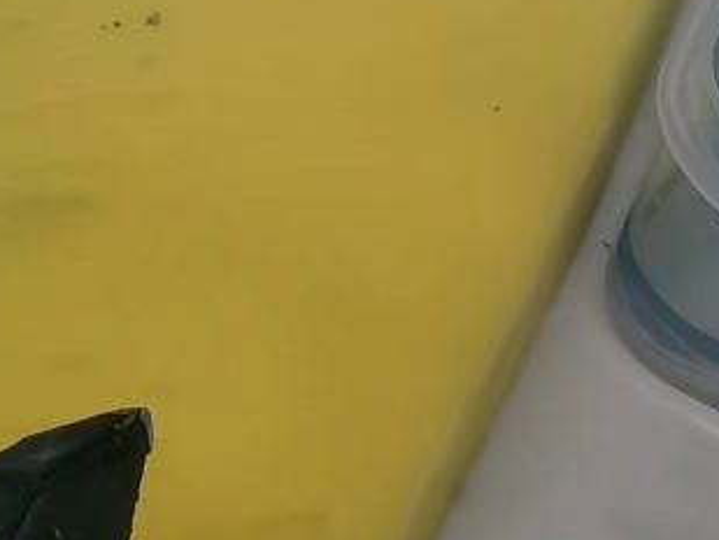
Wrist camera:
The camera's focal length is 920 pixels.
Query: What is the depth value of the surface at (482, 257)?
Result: It's roughly 166 mm from the lens.
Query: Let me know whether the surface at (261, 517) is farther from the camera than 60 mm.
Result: Yes.
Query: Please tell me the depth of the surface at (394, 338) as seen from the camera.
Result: Maybe 155 mm.
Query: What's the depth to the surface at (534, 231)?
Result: I'd estimate 170 mm.
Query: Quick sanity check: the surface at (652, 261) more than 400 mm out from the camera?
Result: No.
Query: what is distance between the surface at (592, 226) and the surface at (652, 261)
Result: approx 14 mm
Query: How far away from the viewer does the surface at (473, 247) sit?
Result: Approximately 167 mm.
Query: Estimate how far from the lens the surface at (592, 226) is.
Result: Depth: 176 mm.
